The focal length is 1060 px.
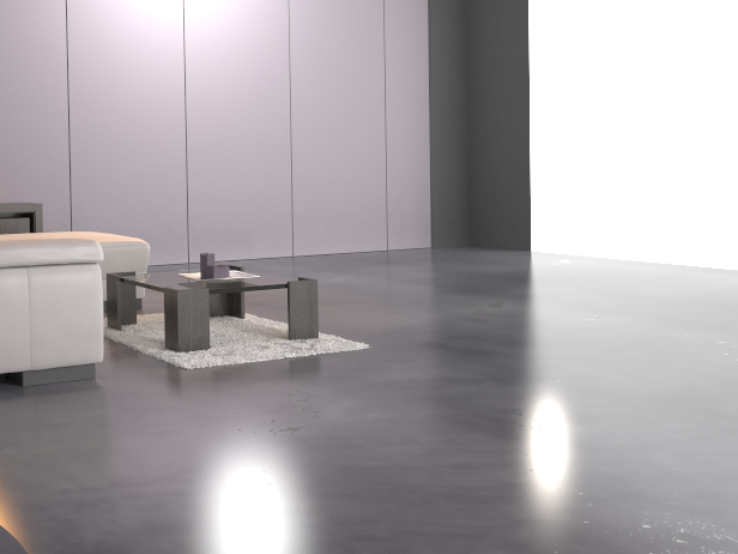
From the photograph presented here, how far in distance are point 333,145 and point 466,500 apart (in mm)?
7062

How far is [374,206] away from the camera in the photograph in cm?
974

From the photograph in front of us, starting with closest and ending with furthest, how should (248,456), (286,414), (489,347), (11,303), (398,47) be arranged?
(248,456) < (286,414) < (11,303) < (489,347) < (398,47)

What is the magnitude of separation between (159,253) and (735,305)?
453cm

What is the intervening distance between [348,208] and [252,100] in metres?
1.35

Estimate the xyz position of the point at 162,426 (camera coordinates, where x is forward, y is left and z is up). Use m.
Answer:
(3.33, 0.65, -0.47)

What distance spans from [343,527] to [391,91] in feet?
25.1

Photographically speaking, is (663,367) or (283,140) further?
(283,140)

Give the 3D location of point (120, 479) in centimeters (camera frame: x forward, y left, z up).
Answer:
(277, 65, -53)

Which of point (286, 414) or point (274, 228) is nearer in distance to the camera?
point (286, 414)

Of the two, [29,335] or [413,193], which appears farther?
[413,193]

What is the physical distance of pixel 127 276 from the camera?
5.19 metres

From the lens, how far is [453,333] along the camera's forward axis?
5.10 meters

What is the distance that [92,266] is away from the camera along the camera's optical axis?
400 centimetres

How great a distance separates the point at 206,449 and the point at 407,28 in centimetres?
733

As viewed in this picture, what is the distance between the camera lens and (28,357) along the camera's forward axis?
3.88m

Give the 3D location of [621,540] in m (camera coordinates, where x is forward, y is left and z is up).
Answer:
(2.37, -0.53, -0.56)

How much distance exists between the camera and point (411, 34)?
9814mm

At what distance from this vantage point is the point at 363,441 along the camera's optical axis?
3.15 m

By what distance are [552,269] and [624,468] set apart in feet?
17.2

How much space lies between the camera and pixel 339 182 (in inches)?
375

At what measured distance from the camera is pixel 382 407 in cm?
360

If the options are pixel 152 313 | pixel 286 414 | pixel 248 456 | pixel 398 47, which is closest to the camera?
pixel 248 456
